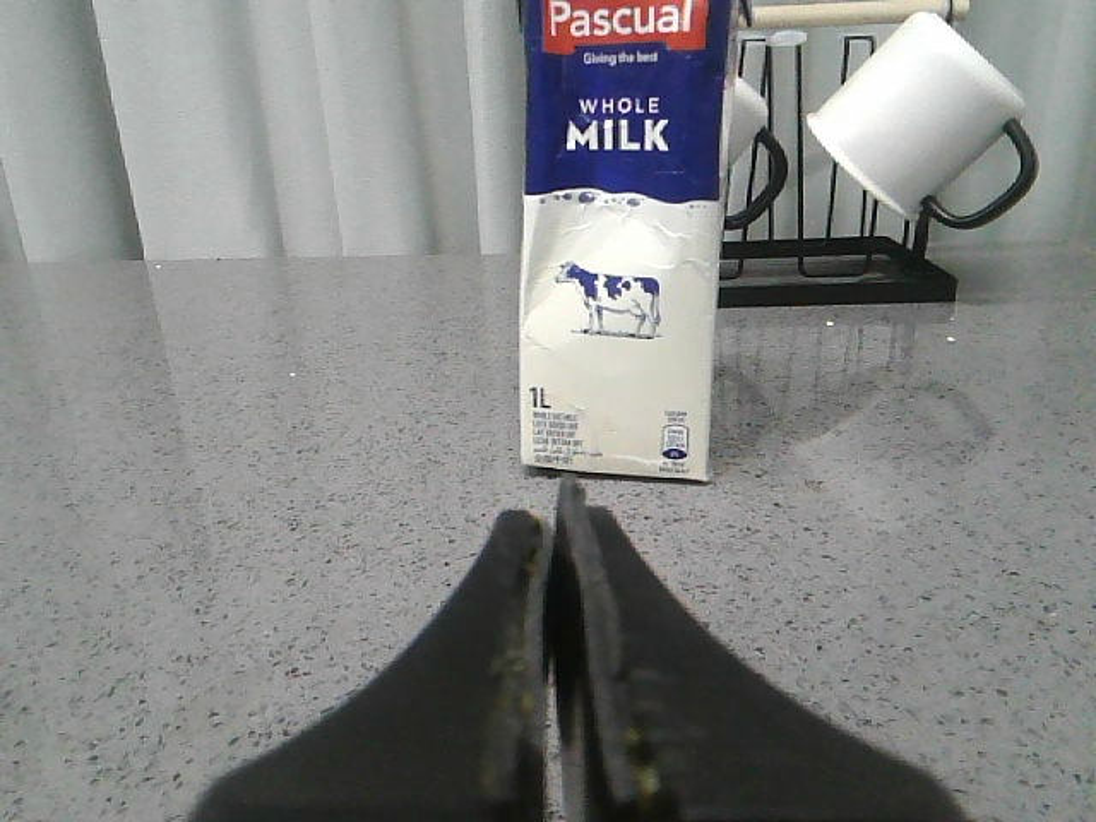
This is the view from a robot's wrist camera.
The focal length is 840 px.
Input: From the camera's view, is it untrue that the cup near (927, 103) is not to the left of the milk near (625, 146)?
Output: no
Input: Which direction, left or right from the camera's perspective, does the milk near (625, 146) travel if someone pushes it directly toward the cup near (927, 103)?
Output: right
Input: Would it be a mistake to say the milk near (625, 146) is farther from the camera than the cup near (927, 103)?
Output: yes
